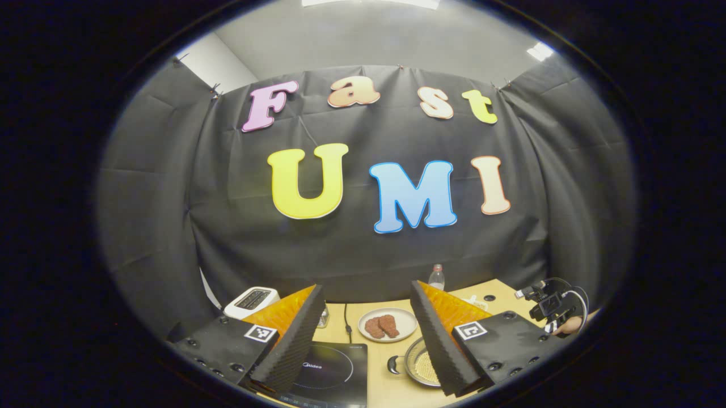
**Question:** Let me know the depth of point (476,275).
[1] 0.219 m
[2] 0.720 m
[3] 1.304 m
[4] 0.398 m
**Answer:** [2]

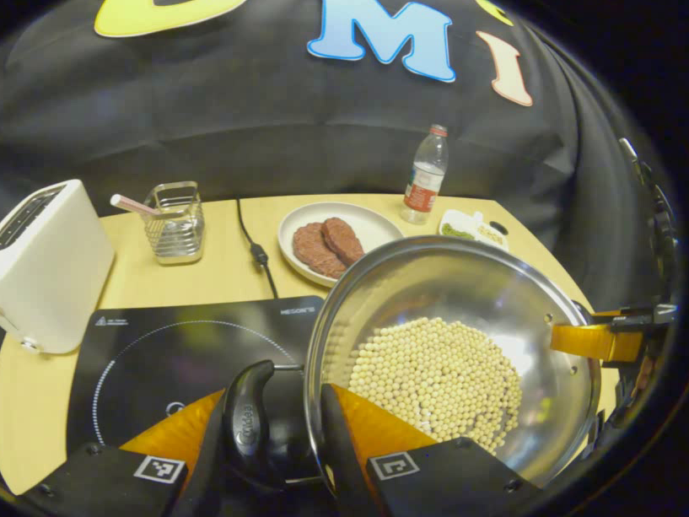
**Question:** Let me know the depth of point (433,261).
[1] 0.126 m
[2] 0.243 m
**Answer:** [2]

